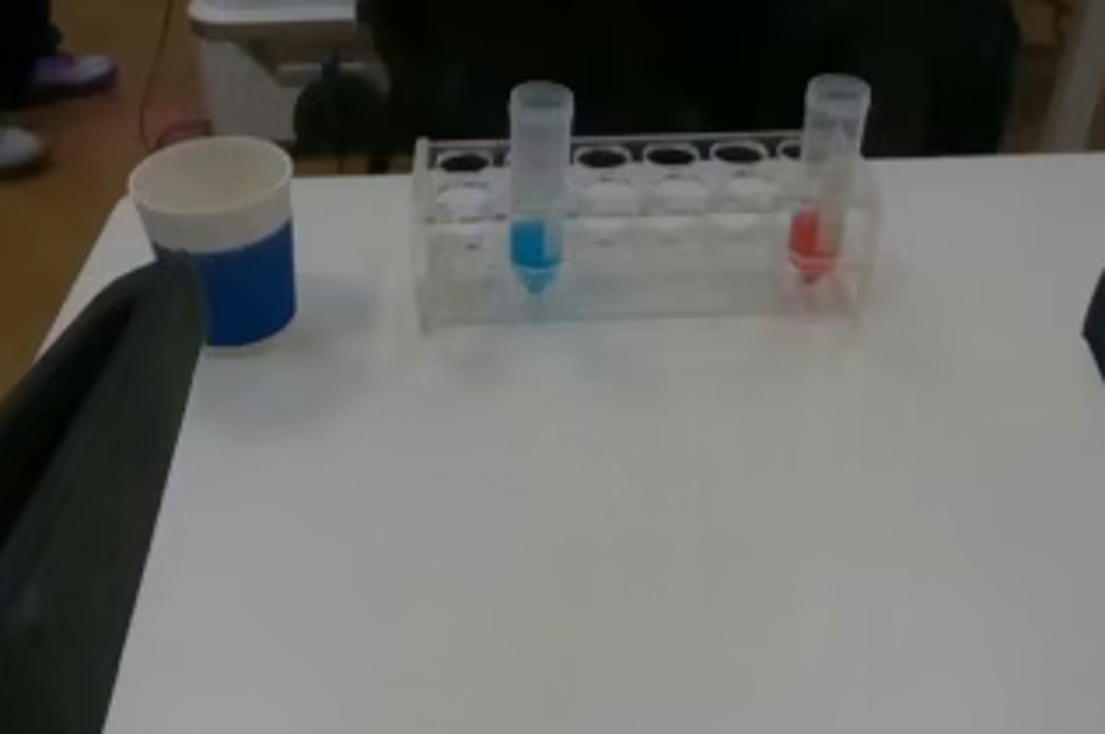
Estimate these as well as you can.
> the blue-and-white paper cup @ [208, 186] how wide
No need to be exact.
6 cm.
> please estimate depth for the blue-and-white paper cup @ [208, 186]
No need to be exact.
56 cm.
